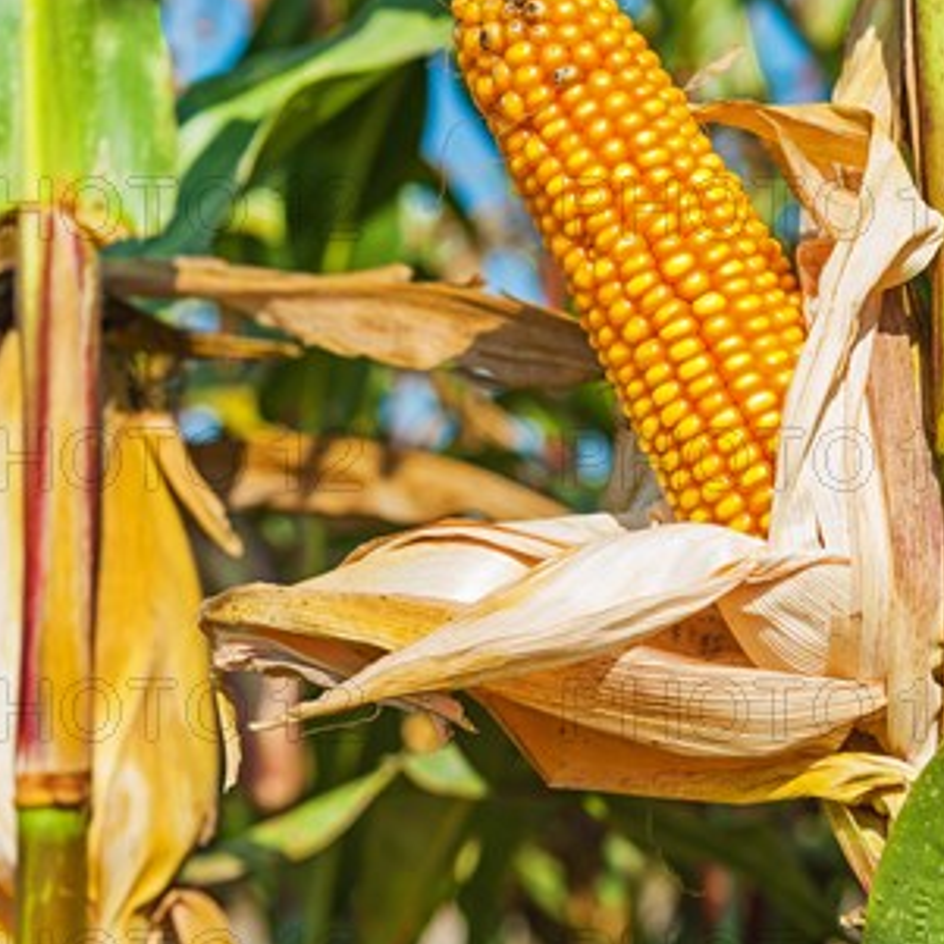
Pick the nearer of the papery husk at pixel 688,594 and the dried brown leaf at pixel 384,315. Answer: The papery husk.
the camera and the green corn leaf at pixel 302,89 less than 0.4 m apart? Reply YES or NO. Answer: NO.
Give me the depth of the spot at pixel 164,566. Answer: 0.876 m.
Pick the farther one: the spot at pixel 101,870 or the spot at pixel 657,286. Answer: The spot at pixel 101,870.
Estimate the true distance between the spot at pixel 101,870 and the papery husk at pixel 688,594. Answer: 0.228 m.
How much distance separates the camera from the spot at pixel 911,882? Answer: 0.642 m.
